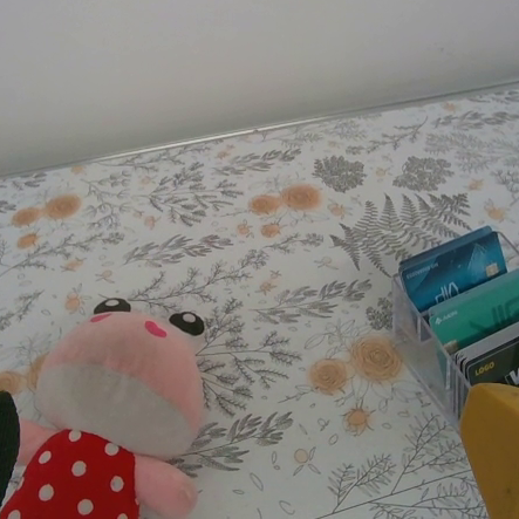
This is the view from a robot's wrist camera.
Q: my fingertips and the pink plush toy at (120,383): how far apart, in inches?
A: I'd put it at 8.1 in.
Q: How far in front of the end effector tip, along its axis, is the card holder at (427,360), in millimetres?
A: It's 193 mm.
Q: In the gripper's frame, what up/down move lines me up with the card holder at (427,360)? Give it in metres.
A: In gripper coordinates, the vertical correction needed to align with the card holder at (427,360) is 0.149 m down.
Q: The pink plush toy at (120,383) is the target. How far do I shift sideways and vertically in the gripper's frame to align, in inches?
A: It's 2.7 in to the left and 5.0 in down.
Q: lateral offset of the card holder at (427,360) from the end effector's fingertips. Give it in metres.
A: Around 0.139 m to the right.
